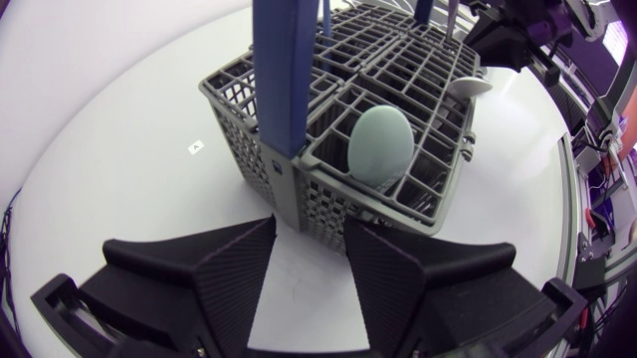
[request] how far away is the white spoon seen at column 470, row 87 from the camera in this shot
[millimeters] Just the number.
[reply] 109
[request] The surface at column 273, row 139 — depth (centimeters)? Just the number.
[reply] 8.9
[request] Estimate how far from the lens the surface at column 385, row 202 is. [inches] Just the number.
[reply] 3.1
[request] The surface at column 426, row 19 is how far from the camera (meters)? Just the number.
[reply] 0.177
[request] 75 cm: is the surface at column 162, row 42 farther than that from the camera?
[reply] No
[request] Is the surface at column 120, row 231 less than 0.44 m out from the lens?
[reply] Yes
